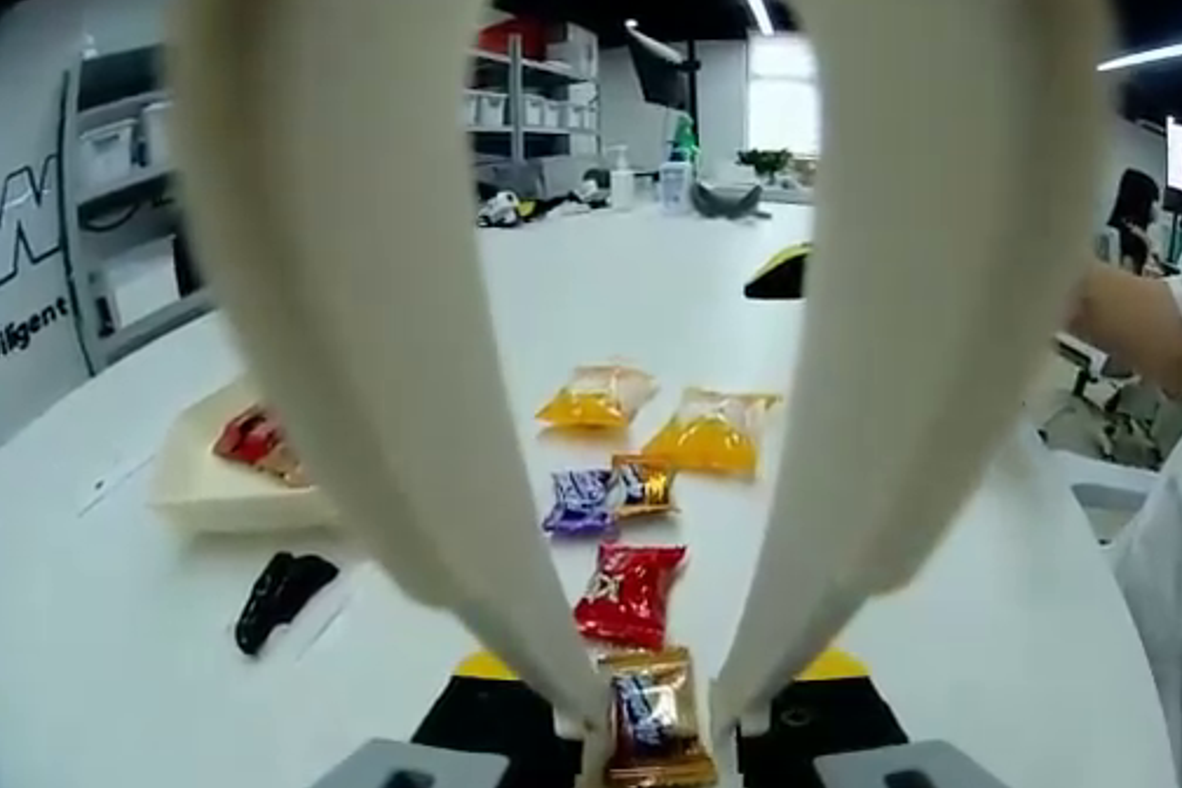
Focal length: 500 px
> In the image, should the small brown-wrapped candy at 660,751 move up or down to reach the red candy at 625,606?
Up.
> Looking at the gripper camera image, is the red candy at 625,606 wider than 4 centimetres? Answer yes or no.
No.
